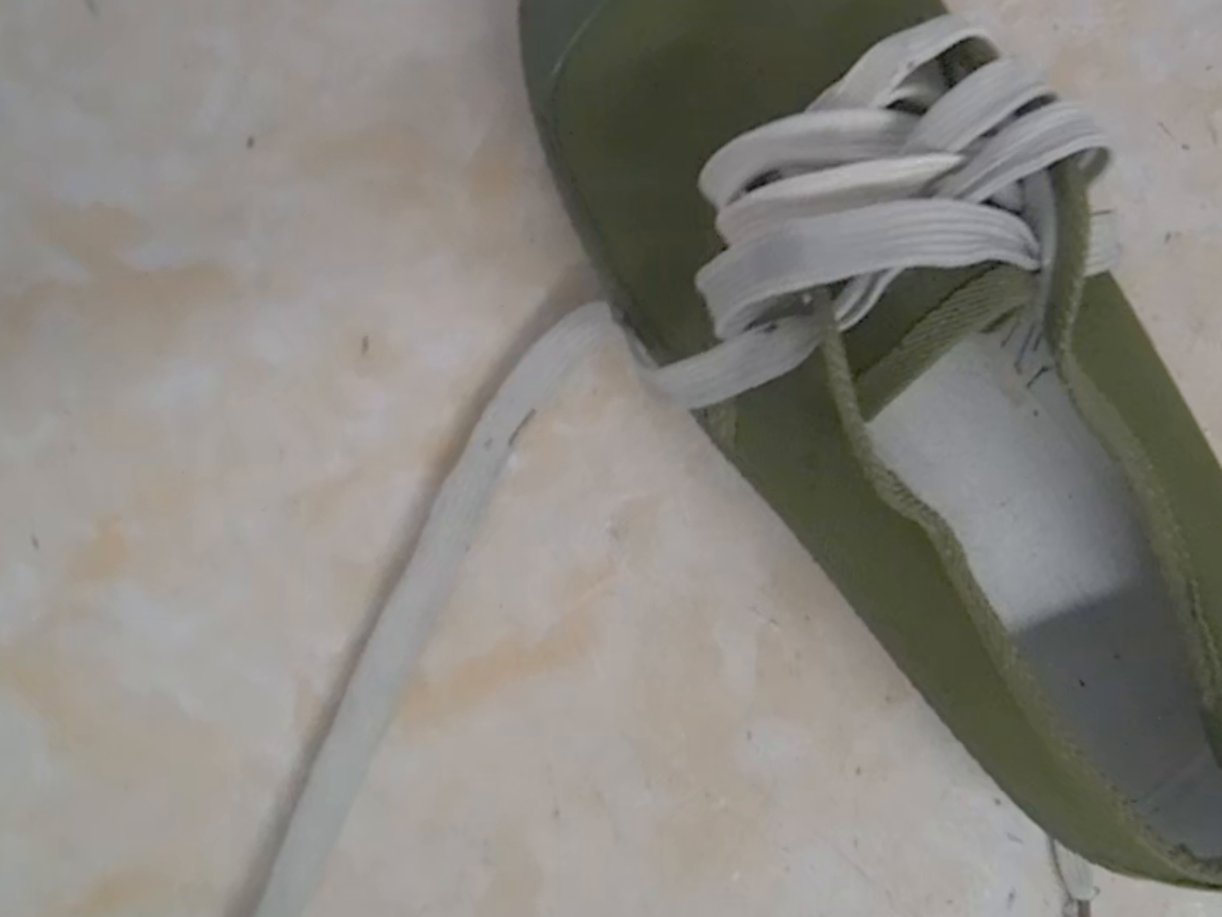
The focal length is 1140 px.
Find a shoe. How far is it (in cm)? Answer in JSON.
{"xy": [824, 181], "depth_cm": 20.2}
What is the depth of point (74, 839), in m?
0.26
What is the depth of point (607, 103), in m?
0.25
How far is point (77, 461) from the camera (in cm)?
26.8
